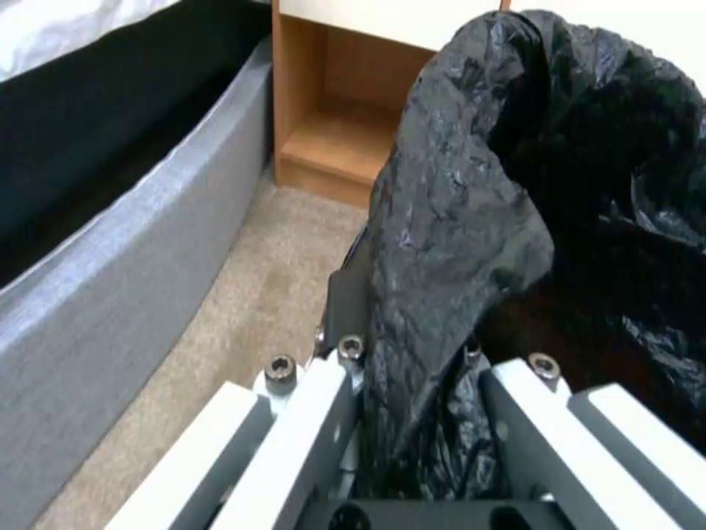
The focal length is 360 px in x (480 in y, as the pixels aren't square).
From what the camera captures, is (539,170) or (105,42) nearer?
(539,170)

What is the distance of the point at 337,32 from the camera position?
2.974 ft

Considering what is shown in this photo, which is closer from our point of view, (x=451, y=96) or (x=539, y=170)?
(x=451, y=96)

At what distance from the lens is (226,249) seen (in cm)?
64.1

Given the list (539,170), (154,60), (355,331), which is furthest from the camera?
(154,60)

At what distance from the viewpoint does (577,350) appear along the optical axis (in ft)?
0.69

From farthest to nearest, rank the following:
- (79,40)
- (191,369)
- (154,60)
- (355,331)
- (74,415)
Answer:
(191,369) → (154,60) → (74,415) → (79,40) → (355,331)

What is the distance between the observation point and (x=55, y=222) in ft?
1.24

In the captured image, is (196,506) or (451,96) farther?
(451,96)

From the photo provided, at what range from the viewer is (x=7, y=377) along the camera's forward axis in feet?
1.03

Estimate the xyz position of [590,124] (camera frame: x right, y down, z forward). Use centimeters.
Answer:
(10.7, -4.7, 16.2)

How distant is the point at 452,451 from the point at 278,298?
547 millimetres

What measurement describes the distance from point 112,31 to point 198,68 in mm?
171

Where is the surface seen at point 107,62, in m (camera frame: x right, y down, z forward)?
(-0.272, -0.166, 0.392)

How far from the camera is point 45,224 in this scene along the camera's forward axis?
36.9 centimetres

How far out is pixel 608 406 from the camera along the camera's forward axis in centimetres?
8.1

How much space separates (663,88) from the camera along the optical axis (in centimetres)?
15.5

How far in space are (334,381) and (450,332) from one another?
3.1 cm

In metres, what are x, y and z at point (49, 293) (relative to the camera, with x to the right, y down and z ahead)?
(-0.293, 0.021, 0.343)

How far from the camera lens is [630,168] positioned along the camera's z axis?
17.3 cm

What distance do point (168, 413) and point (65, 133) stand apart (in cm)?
27.6

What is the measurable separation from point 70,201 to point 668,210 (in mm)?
513
